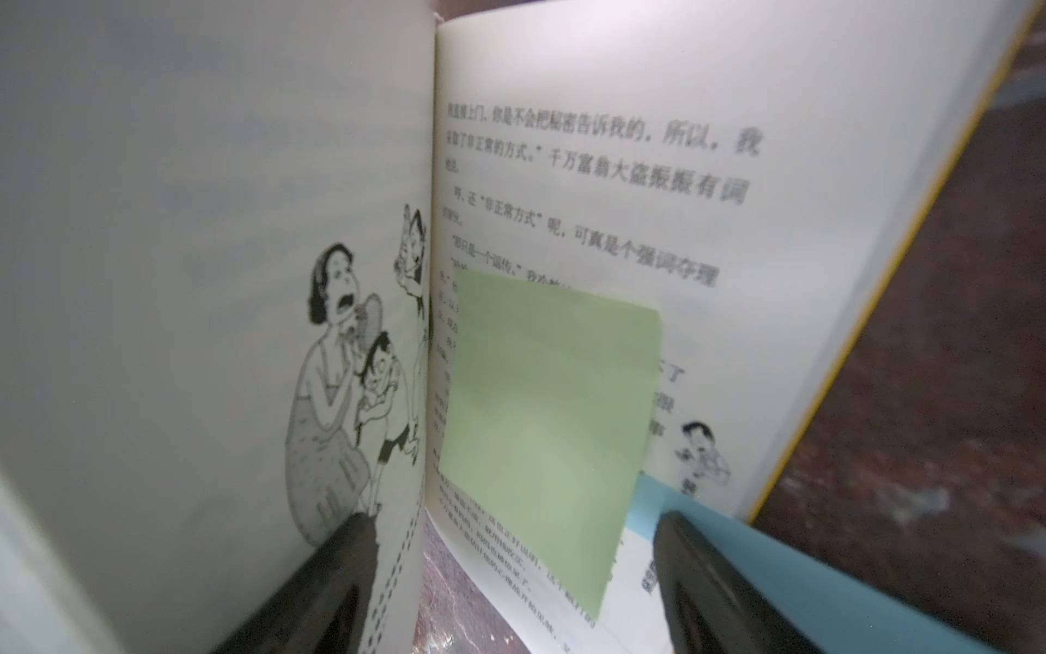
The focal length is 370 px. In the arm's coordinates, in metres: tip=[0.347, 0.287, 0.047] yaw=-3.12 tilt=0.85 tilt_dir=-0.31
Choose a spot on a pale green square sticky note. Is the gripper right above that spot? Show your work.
Pale green square sticky note: at (552, 418)
Going straight down, the gripper lands at: (574, 489)
Gap right in the picture ≈ -0.009 m
Gap up in the picture ≈ 0.019 m
Picture right, in the arm's axes = (cos(yaw), sin(yaw)) = (cos(-3.12), sin(-3.12)) = (-1.000, -0.022)
Picture up, in the arm's axes = (-sin(yaw), cos(yaw)) = (0.022, -1.000)
Move = gap right × picture right + gap up × picture up = -0.009 × (-1.000, -0.022) + 0.019 × (0.022, -1.000) = (0.009, -0.019) m
Goal = tip + move = (0.347, 0.287) + (0.009, -0.019) = (0.356, 0.268) m
Length of the move = √(0.009² + (-0.019)²) = 0.021 m
Lined up (within 0.02 m)? 0.021 ≥ 0.02, so no
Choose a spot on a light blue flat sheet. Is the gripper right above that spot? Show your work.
Light blue flat sheet: at (793, 567)
Going straight down, the gripper lands at: (574, 489)
Gap right in the picture ≈ 0.051 m
Gap up in the picture ≈ 0.005 m, after correcting for the viewing angle (in raw pixels, the point is below the landing spot)
Picture right, in the arm's axes = (cos(yaw), sin(yaw)) = (cos(-3.12), sin(-3.12)) = (-1.000, -0.022)
Picture up, in the arm's axes = (-sin(yaw), cos(yaw)) = (0.022, -1.000)
Move = gap right × picture right + gap up × picture up = 0.051 × (-1.000, -0.022) + 0.005 × (0.022, -1.000) = (-0.051, -0.006) m
Goal = tip + move = (0.347, 0.287) + (-0.051, -0.006) = (0.296, 0.281) m
Length of the move = √((-0.051)² + (-0.006)²) = 0.051 m
Lined up (within 0.02 m)? 0.051 ≥ 0.02, so no
